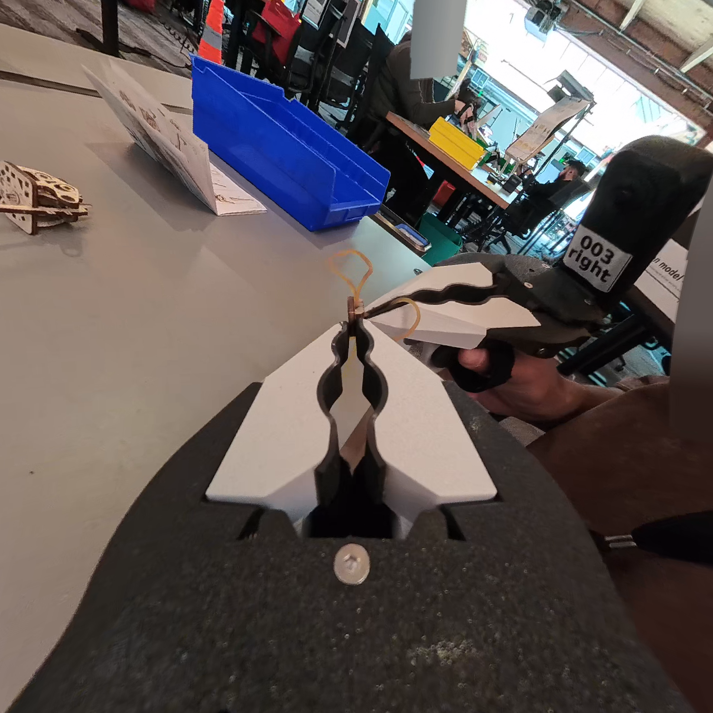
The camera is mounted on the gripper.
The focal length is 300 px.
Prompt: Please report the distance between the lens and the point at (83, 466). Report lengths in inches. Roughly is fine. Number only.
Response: 7

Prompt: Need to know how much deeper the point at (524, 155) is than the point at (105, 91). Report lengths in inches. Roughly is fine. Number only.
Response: 68

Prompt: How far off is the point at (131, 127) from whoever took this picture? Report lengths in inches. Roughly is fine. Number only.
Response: 14

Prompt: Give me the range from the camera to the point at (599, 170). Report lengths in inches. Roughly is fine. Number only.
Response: 166

